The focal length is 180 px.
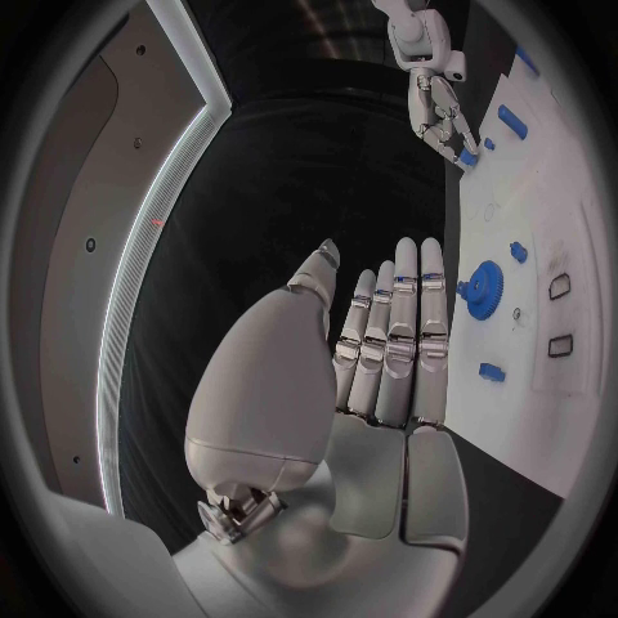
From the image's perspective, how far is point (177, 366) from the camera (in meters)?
0.608

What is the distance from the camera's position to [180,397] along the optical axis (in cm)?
57.4

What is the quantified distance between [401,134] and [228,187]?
911 millimetres

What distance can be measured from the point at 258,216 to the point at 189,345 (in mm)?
515

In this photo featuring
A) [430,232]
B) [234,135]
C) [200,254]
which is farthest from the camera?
[234,135]

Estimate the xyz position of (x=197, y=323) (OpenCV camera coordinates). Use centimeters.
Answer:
(-46.7, 4.5, 62.5)

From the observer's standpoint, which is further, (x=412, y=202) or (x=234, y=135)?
(x=234, y=135)

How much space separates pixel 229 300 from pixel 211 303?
92 millimetres

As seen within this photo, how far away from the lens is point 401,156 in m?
0.615

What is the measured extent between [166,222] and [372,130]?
1.302 metres

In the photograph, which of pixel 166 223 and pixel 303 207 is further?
pixel 166 223

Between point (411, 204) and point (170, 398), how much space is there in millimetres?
1202

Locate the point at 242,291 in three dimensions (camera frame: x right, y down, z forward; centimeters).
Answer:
(-25.3, -5.5, 60.9)

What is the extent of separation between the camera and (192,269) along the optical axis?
0.692m

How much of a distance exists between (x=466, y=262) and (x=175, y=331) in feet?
3.209

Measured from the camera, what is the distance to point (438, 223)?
546 millimetres

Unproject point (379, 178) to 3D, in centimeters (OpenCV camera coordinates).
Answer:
(27.1, -42.4, 59.2)

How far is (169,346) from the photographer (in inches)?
25.08

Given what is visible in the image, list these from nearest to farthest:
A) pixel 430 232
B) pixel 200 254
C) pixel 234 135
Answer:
pixel 430 232, pixel 200 254, pixel 234 135

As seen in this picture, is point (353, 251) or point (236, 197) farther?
point (236, 197)

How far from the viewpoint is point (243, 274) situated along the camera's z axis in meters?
0.623

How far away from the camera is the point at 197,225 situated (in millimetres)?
749

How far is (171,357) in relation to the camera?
24.52 inches
